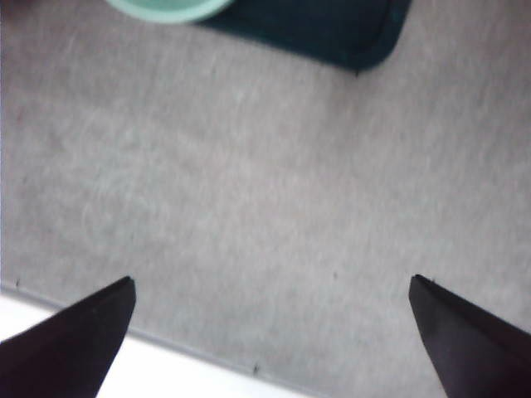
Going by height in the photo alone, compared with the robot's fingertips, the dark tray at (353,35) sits higher.
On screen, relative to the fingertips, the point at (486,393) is lower.
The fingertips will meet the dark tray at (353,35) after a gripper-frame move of 5.5 cm right, 8.3 cm up and 17.5 cm forward.
